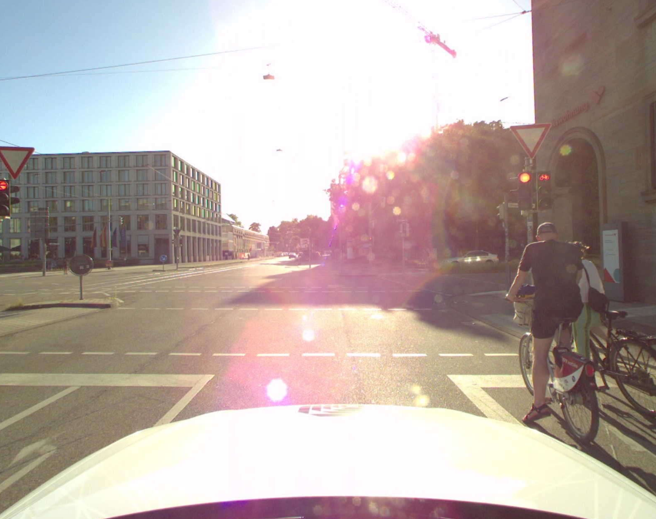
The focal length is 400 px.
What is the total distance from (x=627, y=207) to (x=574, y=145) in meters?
3.58

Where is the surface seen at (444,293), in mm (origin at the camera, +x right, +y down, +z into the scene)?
(4344, 1249, 15205)

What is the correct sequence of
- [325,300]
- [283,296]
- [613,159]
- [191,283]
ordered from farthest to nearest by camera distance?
1. [191,283]
2. [283,296]
3. [325,300]
4. [613,159]

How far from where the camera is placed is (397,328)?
28.0ft

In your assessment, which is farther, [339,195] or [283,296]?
[339,195]

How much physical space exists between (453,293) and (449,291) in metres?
0.44

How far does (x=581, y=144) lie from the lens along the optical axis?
1279cm

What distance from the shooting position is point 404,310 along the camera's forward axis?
11041mm

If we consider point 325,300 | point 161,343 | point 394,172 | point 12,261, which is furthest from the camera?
point 12,261

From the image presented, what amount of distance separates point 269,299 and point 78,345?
713 cm

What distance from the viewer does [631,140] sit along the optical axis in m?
9.89

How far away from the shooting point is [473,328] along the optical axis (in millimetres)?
8433

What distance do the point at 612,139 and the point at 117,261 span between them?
2869 inches

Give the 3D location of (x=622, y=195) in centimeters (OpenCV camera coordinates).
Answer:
(745, -161, 1026)

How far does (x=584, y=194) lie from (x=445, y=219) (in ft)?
97.1

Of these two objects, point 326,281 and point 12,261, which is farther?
point 12,261

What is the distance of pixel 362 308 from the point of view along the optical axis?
11.3 metres

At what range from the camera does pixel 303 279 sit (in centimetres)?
2293

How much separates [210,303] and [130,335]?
4824 mm

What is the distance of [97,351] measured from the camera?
21.6 ft

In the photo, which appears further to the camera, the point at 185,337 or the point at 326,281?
the point at 326,281

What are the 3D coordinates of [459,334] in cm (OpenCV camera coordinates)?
(250, 142, 782)

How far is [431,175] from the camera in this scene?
147 feet
